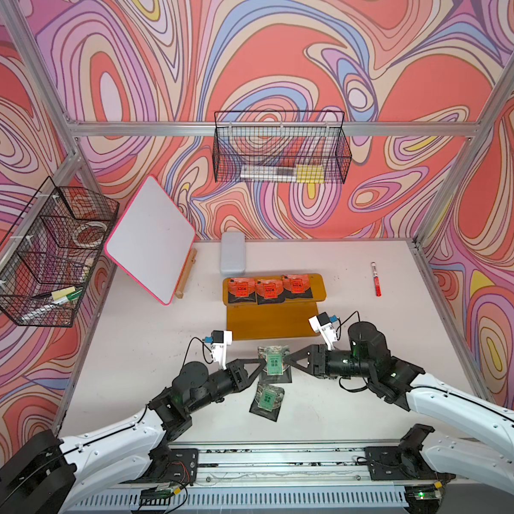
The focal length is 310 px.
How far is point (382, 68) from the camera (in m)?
0.822
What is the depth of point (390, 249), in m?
1.217
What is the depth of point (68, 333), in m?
0.930
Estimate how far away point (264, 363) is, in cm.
75.4
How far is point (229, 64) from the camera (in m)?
0.810
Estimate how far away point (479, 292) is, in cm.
93.8
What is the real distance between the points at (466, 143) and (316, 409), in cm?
89.9
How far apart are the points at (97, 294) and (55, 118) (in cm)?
55.7
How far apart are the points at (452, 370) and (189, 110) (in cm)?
106.6
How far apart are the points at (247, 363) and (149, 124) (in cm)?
72.5
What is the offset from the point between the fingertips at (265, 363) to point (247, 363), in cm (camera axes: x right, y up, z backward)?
-4.3, 0.6, 2.8
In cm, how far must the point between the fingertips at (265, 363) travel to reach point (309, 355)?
11.5
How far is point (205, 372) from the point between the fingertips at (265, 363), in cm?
18.5
